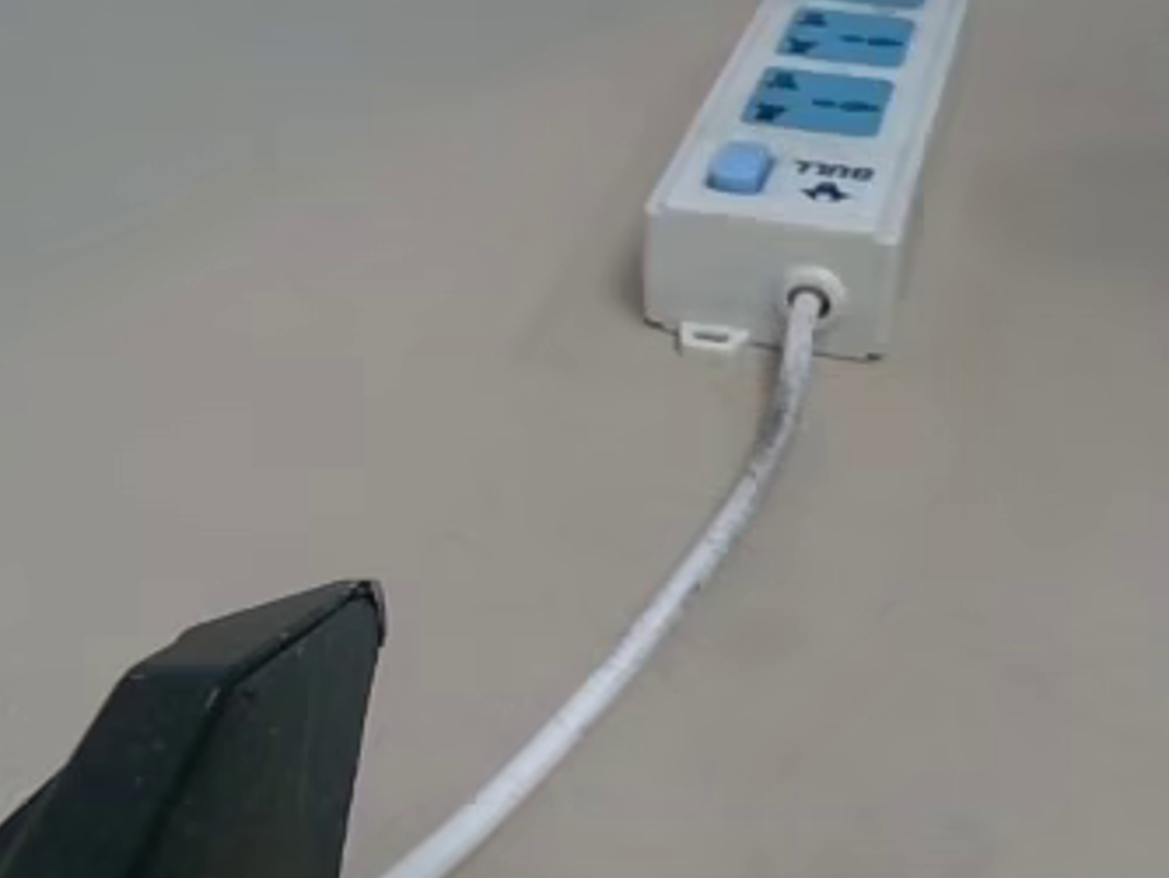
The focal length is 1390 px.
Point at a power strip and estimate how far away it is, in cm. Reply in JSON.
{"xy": [789, 190], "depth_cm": 29.5}
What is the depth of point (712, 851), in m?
0.21
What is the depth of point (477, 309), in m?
0.33
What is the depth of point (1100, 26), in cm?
46.0
